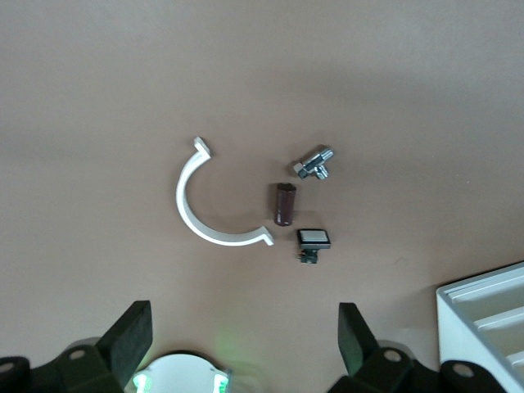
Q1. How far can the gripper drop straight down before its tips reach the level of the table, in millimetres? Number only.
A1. 317

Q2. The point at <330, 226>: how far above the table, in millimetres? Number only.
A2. 0

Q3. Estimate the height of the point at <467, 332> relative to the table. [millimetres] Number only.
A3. 106

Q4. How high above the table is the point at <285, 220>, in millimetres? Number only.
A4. 24

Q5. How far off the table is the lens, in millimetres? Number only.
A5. 434

